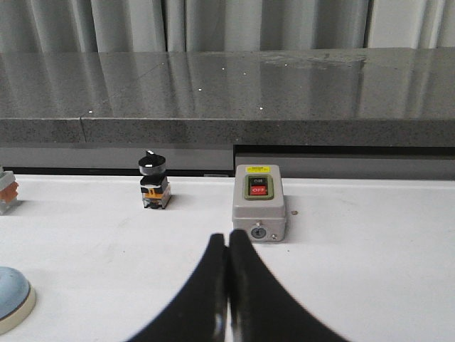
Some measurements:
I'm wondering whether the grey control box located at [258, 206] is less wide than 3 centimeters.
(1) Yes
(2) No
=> 2
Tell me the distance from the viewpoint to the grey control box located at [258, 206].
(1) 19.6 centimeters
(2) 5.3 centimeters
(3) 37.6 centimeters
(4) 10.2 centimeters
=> 3
